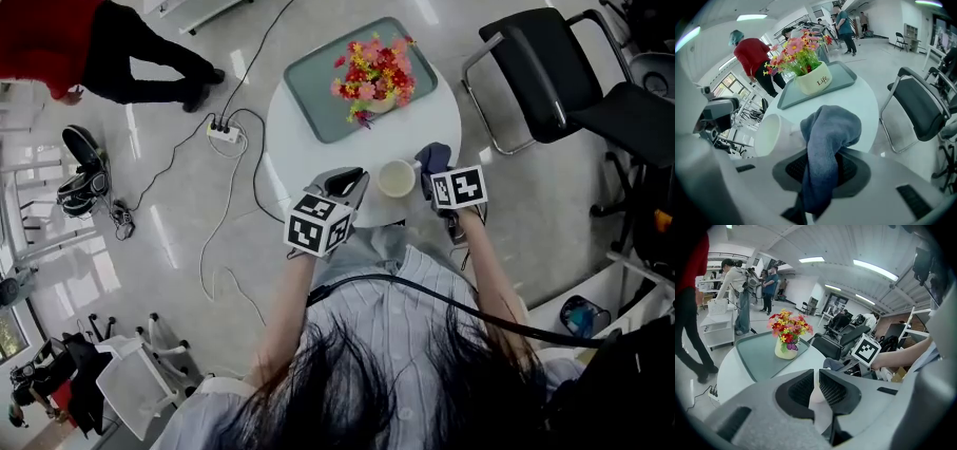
Pick the farther one: the round cream flower pot at pixel (815, 79) or pixel (763, 132).
Answer: The round cream flower pot at pixel (815, 79).
Find the depth of pixel (791, 62).
Answer: Roughly 0.169 m.
Please compare pixel (755, 127) and pixel (809, 55) and say which is nearer to the camera.
Answer: Pixel (809, 55).
What is the depth value of pixel (854, 153)?
Answer: Roughly 0.067 m.
Camera-to-pixel (874, 103) range?
Answer: Roughly 0.143 m.
What distance is pixel (773, 128) from the camera at?
Answer: Roughly 0.108 m.
If you stretched a string from pixel (874, 103) straight to the round cream flower pot at pixel (815, 79), how long would it be?
Answer: Roughly 0.180 m.
